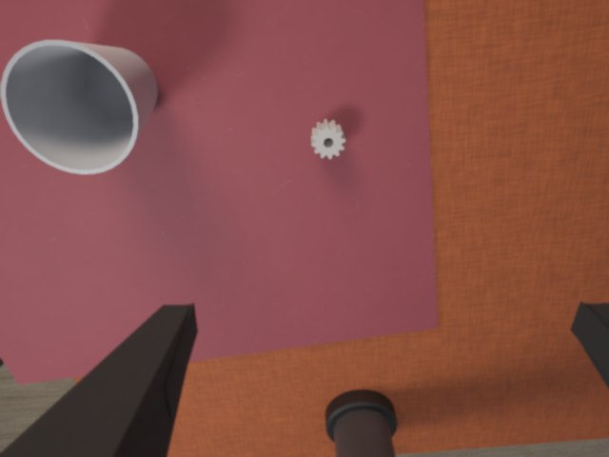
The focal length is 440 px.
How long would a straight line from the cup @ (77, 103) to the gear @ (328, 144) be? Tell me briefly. Just about 21.0 centimeters.
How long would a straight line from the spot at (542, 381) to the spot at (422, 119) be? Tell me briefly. Just about 37.5 centimeters.
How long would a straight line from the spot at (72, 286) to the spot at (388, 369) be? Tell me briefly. Just about 37.1 centimeters.
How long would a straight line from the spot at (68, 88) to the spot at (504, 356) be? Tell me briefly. Just about 53.0 centimeters.
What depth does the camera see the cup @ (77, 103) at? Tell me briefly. The camera is 36.2 centimeters from the cup @ (77, 103).
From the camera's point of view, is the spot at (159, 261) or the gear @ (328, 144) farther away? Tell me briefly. That's the spot at (159, 261).
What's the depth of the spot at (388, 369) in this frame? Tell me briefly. Close to 53.5 centimeters.
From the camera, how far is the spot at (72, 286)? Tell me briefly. 47.3 centimeters from the camera.
